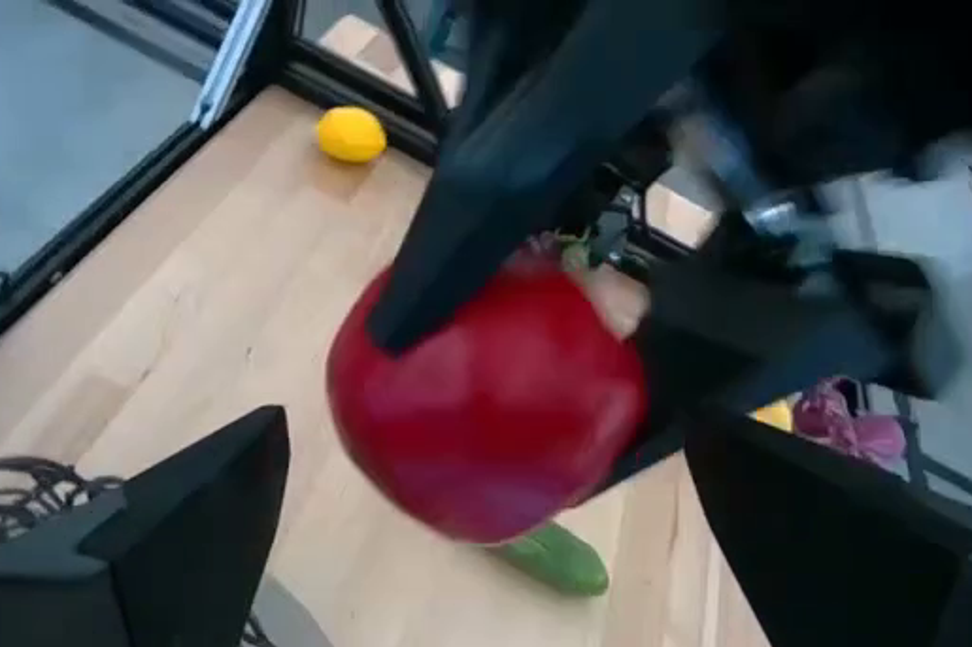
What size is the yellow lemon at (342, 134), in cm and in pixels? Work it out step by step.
Physical span ≈ 6.4 cm
Edges: (318, 134), (384, 134)
Span in the image = 384 - 318 = 66 px
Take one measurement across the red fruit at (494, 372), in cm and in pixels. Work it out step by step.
Physical span ≈ 5.7 cm
Edges: (380, 487), (578, 289)
Span in the image = sqrt((578 - 380)^2 + (487 - 289)^2) = 280 px
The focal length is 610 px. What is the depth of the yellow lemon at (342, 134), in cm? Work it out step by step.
Distance from the camera = focal length * physical span / span in the image = 610 * 6.4 / 66 = 59.2 cm
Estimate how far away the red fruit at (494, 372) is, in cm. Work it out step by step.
Distance from the camera = focal length * physical span / span in the image = 610 * 5.7 / 280 = 12.4 cm
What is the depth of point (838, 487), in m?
0.073
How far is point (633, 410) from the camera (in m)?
0.126
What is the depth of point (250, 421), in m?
0.100
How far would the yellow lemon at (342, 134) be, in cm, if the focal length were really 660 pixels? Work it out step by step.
Distance from the camera = focal length * physical span / span in the image = 660 * 6.4 / 66 = 64.0 cm
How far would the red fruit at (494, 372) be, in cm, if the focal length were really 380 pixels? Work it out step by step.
Distance from the camera = focal length * physical span / span in the image = 380 * 5.7 / 280 = 7.7 cm
